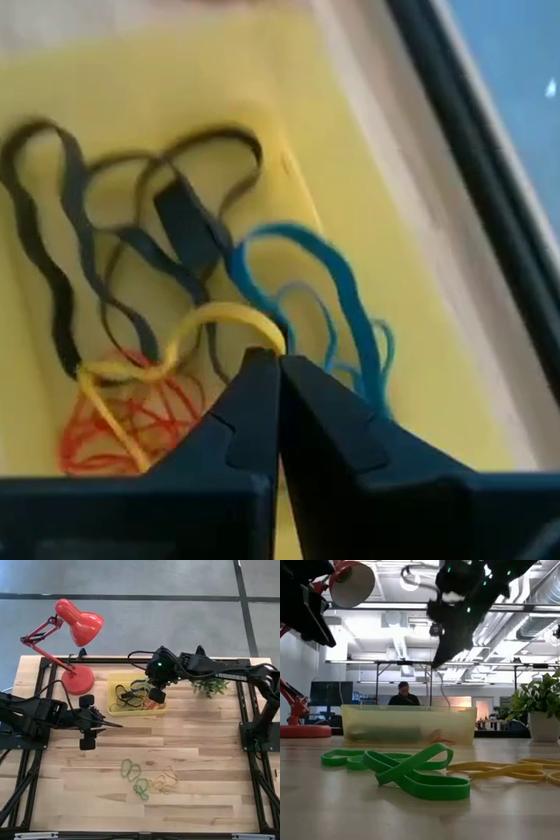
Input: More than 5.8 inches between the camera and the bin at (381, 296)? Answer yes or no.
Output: Yes.
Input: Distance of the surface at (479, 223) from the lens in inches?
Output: Approximately 11.9 inches.
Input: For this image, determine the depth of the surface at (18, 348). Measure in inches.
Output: Approximately 9.4 inches.
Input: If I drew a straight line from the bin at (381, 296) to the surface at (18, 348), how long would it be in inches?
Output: Approximately 7.5 inches.
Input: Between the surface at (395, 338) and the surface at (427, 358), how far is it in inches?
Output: Approximately 0.8 inches.
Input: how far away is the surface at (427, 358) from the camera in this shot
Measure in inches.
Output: Approximately 10.7 inches.
